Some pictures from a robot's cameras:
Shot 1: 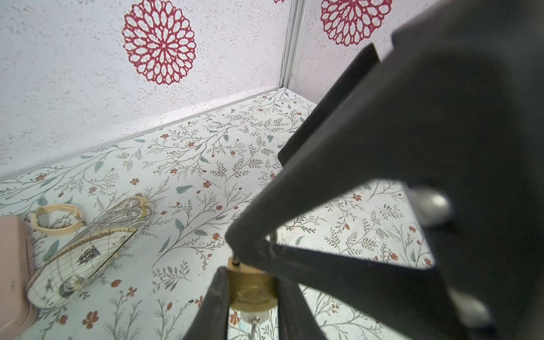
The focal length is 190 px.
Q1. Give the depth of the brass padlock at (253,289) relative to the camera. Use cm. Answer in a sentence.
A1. From the viewpoint of this photo, the brass padlock at (253,289) is 7.6 cm away.

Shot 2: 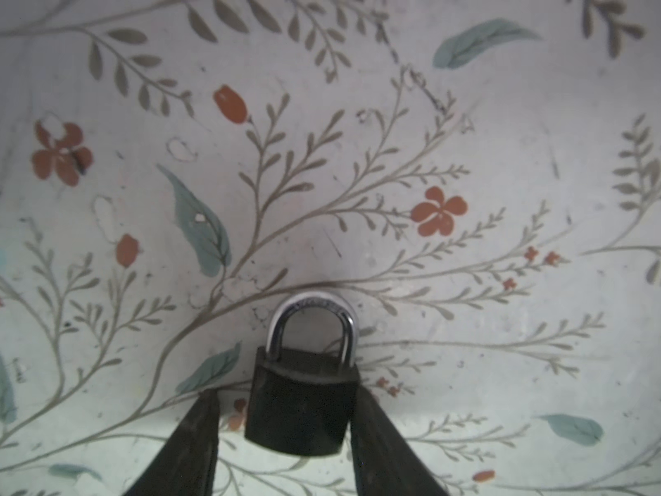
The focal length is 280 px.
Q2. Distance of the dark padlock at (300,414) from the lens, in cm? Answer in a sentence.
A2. The photo places the dark padlock at (300,414) at a depth of 8.3 cm.

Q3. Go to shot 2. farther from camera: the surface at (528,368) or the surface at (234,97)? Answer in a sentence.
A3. Between the surface at (528,368) and the surface at (234,97), the greater distance from the camera belongs to the surface at (528,368).

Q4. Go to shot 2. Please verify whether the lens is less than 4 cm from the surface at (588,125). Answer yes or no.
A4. no

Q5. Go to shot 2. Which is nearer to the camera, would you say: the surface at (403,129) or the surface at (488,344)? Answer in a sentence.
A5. Between the surface at (403,129) and the surface at (488,344), the one that comes first in depth is the surface at (403,129).

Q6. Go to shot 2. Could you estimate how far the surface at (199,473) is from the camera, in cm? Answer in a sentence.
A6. The estimated depth of the surface at (199,473) from the camera is 6.9 cm.

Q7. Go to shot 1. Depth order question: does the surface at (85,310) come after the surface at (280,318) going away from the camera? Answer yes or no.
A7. yes

